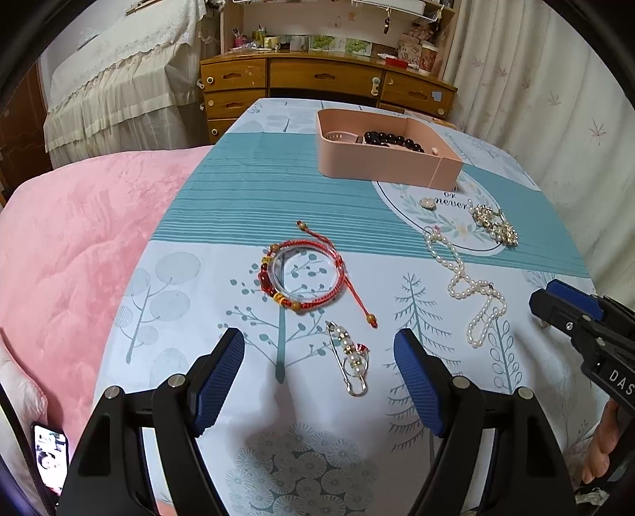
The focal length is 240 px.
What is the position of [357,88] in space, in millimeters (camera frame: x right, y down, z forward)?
(180, -785, 838)

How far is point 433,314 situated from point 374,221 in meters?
0.10

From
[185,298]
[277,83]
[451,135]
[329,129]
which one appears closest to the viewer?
[185,298]

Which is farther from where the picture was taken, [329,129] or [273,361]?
[329,129]

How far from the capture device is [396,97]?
842 millimetres

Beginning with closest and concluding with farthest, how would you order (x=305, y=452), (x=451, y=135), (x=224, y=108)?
(x=305, y=452) < (x=451, y=135) < (x=224, y=108)

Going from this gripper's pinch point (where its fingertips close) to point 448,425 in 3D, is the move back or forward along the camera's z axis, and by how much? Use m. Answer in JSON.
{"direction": "back", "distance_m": 0.075}

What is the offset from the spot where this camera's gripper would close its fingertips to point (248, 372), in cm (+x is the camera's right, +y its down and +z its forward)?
(-4.3, 3.1, 1.2)

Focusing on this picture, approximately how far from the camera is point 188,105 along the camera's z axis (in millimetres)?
910

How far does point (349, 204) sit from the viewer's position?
0.787ft

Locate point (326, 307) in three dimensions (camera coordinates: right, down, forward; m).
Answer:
(0.008, 0.027, 0.173)

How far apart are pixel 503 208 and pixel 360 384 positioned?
1.096 ft

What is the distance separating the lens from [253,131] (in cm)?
33.1

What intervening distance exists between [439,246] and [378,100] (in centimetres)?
98.9

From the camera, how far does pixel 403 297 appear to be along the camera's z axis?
182 millimetres

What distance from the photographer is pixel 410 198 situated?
25.6cm

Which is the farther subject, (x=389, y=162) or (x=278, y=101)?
(x=278, y=101)

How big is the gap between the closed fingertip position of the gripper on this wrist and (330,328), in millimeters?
36

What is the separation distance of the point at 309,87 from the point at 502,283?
106.9cm

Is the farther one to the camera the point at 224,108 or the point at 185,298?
the point at 224,108

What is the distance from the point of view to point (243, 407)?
0.421 ft

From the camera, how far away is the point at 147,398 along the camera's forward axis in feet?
0.21

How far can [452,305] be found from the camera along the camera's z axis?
180 millimetres

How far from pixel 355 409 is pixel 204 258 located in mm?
162

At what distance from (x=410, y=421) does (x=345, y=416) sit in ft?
0.14

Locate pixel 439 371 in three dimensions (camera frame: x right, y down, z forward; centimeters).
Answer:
(4.7, 3.8, 7.8)

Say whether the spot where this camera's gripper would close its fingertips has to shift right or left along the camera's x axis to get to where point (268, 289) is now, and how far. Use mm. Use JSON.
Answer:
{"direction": "left", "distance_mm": 33}
